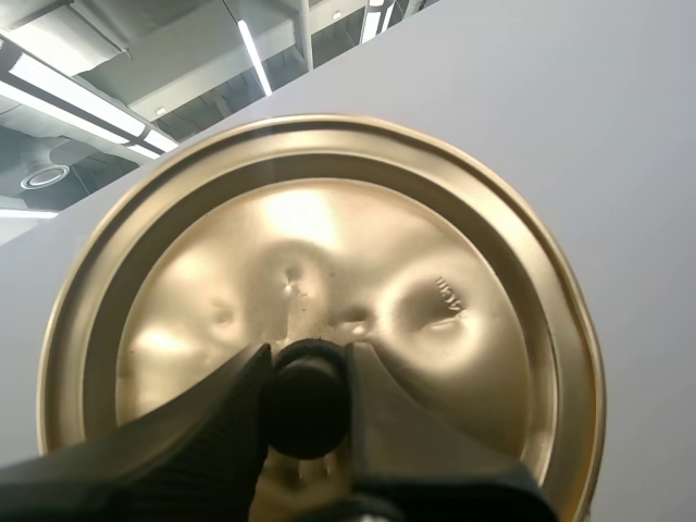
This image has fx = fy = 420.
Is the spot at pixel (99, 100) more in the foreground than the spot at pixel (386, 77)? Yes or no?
no
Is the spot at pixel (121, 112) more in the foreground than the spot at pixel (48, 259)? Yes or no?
no
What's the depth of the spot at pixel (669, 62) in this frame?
Somewhere near 19.9 cm.
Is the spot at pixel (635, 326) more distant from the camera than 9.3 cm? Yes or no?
yes
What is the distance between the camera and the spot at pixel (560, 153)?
About 19.8 cm.
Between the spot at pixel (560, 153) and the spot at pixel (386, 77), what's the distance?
The distance is about 9.0 cm.
